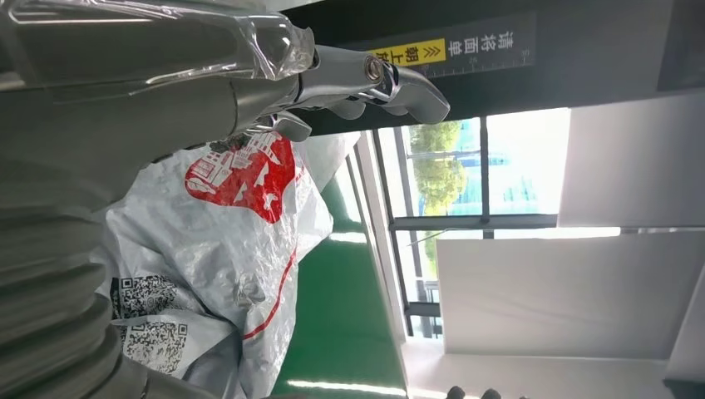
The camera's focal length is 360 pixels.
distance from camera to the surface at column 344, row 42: 14.6 inches
